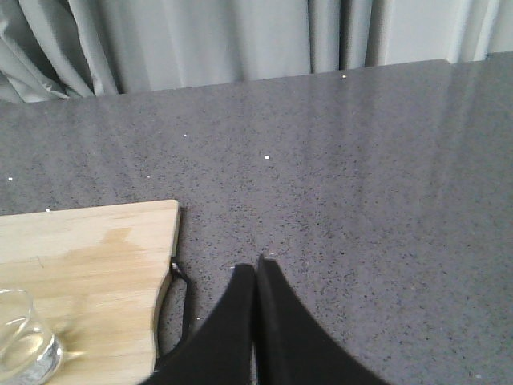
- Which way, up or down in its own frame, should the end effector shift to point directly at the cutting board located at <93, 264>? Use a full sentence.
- For pointing at the cutting board located at <93, 264>, the required vertical shift in the end effector's frame is down.
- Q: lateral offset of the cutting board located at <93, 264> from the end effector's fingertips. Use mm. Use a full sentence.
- The off-center distance of the cutting board located at <93, 264> from the gripper centerline is 153 millimetres left.
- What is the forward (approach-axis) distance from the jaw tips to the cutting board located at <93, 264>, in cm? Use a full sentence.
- In the gripper's forward direction, the gap from the tips to the cutting board located at <93, 264> measures 22.4 centimetres.
